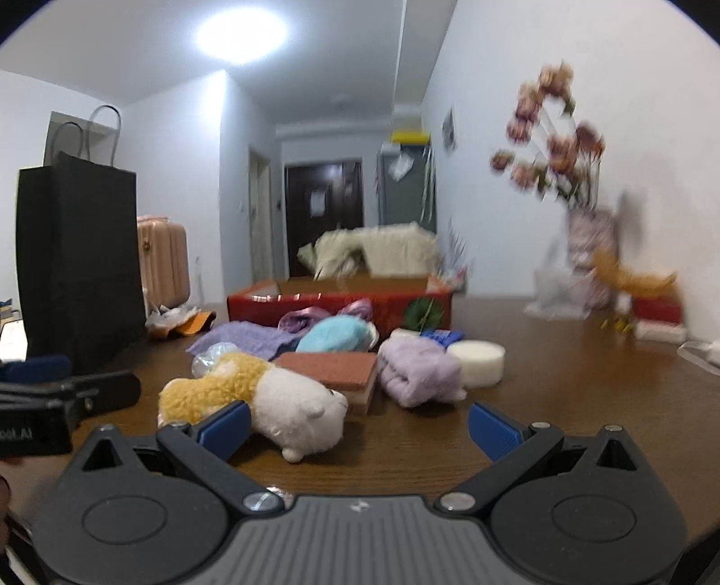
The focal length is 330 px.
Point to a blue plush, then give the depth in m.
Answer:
(335, 334), 0.359 m

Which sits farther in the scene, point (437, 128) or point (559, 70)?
point (437, 128)

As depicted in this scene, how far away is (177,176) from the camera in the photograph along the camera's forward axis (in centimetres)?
261.1

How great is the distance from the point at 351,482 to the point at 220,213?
3.060 metres

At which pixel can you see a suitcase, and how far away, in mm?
[162, 261], 681 mm

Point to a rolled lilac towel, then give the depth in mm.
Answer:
(419,371), 266 mm

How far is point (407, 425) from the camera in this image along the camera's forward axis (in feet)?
0.837

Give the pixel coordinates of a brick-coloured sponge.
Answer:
(333,371)

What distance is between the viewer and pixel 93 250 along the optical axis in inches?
15.20

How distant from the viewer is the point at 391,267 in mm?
1326

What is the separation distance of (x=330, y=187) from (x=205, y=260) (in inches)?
101.80

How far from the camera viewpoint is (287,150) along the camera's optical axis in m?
4.553

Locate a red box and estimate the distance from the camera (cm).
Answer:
(338, 299), 45.2 cm

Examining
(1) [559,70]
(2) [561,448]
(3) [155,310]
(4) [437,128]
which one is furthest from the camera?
(4) [437,128]

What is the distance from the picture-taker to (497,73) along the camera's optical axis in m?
1.148

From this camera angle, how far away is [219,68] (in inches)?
90.37

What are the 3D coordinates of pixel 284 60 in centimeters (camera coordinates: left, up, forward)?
(74.9, 254.2, 241.9)

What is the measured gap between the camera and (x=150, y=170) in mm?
2587

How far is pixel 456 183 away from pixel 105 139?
371.9 cm

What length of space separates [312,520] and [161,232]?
814 millimetres

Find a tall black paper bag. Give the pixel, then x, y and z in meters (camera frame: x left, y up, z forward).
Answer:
[81,256], at (0.410, 0.100, 0.354)

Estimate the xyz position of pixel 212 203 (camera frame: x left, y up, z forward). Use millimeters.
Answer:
(1357, 1105, 2689)

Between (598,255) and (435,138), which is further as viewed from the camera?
(435,138)
